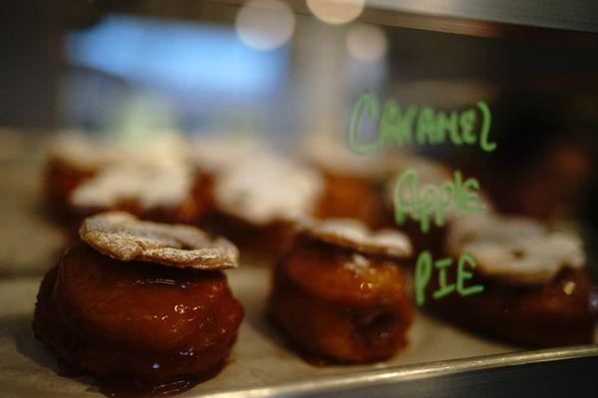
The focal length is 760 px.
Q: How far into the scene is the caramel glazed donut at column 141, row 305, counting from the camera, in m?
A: Roughly 0.320 m
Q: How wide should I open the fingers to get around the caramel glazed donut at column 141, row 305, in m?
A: Roughly 0.088 m
